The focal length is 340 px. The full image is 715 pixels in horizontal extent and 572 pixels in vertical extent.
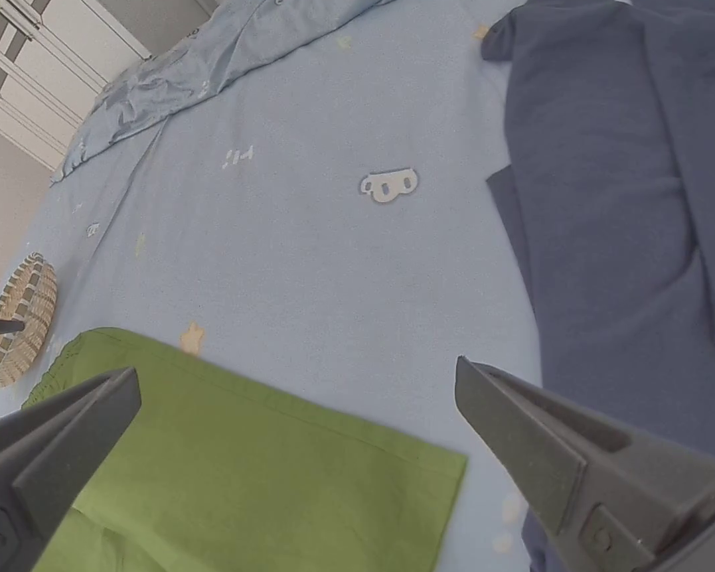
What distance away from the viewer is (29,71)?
93.7 cm

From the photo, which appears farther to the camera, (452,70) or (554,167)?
(452,70)

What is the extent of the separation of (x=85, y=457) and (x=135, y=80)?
994 mm

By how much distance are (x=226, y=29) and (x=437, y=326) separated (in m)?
0.693

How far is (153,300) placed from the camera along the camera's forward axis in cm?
36.5

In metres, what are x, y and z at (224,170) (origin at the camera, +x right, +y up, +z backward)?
(-0.173, 0.148, -0.408)

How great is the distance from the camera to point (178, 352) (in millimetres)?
310

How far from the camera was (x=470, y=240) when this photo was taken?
23.9 centimetres

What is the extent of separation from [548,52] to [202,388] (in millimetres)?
405

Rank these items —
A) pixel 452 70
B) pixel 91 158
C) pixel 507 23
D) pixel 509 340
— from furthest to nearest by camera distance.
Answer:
pixel 91 158
pixel 452 70
pixel 507 23
pixel 509 340

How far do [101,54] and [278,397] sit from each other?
5.070ft

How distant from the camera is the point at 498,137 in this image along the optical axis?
0.255 m

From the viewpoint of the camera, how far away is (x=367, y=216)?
0.927ft

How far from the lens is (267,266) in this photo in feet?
1.016

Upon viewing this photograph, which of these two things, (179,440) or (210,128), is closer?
(179,440)

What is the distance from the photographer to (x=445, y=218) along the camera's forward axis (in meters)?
0.253

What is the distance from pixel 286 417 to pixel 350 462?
0.184 feet

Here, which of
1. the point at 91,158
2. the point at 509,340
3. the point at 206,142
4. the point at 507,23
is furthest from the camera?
the point at 91,158

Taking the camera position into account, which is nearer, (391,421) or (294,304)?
(391,421)

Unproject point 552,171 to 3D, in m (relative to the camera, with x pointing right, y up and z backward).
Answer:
(0.138, 0.072, -0.219)

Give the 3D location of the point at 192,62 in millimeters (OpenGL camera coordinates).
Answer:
(-327, 446, -545)

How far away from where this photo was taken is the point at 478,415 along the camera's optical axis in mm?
92

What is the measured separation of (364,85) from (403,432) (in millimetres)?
344
